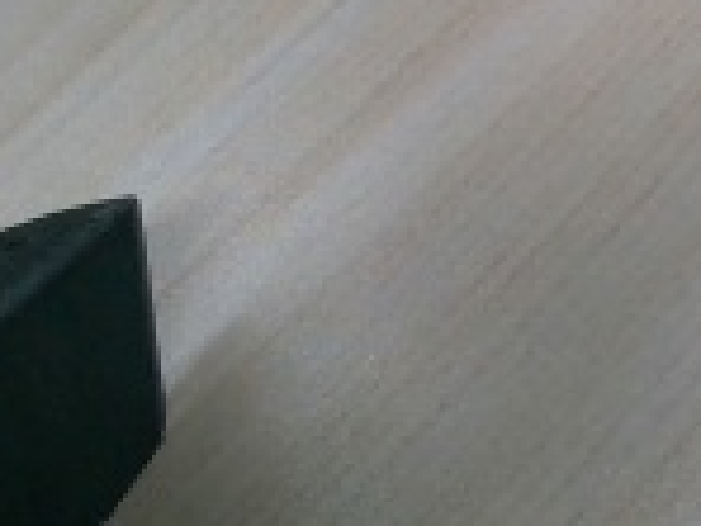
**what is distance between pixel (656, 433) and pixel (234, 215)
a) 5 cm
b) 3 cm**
a

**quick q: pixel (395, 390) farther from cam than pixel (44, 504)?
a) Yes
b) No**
a

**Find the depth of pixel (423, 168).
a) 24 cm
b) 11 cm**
b

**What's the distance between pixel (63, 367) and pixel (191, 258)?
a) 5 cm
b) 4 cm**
b

